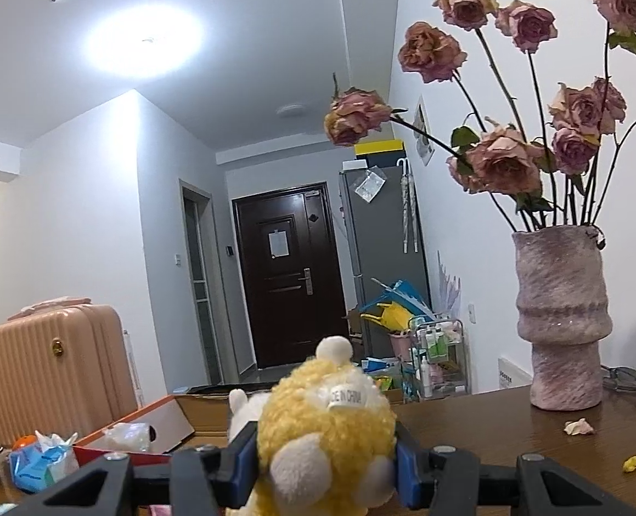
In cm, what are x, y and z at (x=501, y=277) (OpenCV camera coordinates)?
(64.8, 5.1, 134.6)

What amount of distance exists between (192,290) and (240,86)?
1.88 metres

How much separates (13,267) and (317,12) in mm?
3224

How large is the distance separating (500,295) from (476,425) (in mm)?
1022

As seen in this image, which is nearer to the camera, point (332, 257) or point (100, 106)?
point (100, 106)

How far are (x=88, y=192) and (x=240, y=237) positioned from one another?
2.34m

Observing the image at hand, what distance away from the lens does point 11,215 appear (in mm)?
3002

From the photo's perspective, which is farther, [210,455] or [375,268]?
[375,268]

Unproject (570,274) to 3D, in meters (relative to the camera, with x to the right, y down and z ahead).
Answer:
(0.312, 0.008, 0.438)

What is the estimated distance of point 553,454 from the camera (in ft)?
1.12

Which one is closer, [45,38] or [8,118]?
[45,38]

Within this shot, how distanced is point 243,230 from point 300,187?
877 millimetres

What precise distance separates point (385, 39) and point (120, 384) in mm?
2804

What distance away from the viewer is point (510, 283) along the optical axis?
1.26 meters

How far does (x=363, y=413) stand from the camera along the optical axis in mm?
107

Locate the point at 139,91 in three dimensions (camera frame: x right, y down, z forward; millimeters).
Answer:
(-1462, -1446, 2985)

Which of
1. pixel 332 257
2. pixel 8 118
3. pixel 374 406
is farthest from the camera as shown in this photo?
pixel 332 257

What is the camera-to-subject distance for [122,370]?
638 mm

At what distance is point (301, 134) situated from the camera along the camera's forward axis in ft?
15.53

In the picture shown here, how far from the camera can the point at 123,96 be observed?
292.2 cm

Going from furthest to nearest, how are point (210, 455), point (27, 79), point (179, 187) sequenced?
1. point (179, 187)
2. point (27, 79)
3. point (210, 455)

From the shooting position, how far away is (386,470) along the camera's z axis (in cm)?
10.2

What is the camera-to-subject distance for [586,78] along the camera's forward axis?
0.59 meters
